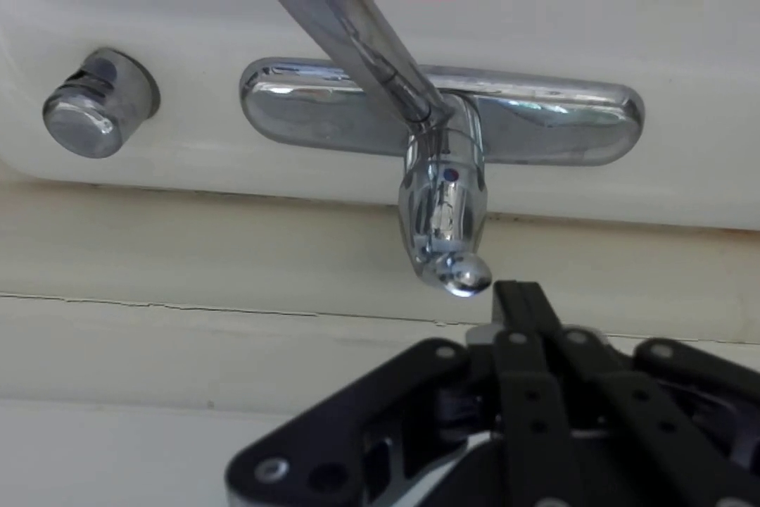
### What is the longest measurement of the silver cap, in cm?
about 6.8 cm

